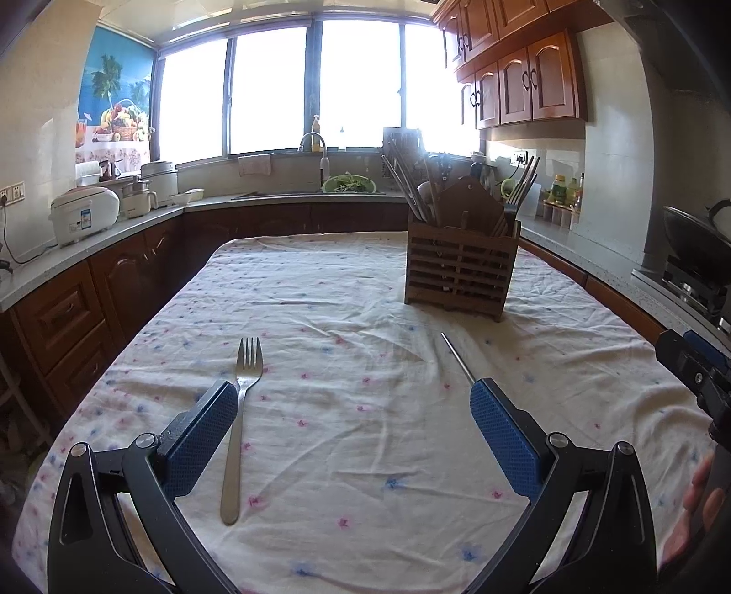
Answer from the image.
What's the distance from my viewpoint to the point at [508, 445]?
The point at [508, 445] sits about 0.072 m away.
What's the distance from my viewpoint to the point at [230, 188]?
The point at [230, 188] sits about 1.722 m away.
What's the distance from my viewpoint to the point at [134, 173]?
The point at [134, 173] sits about 1.468 m away.
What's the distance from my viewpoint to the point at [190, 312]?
The point at [190, 312] sits about 0.358 m away.
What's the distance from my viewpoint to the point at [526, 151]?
The point at [526, 151] sits about 1.322 m away.
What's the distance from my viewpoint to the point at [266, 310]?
The point at [266, 310] sits about 0.369 m away.
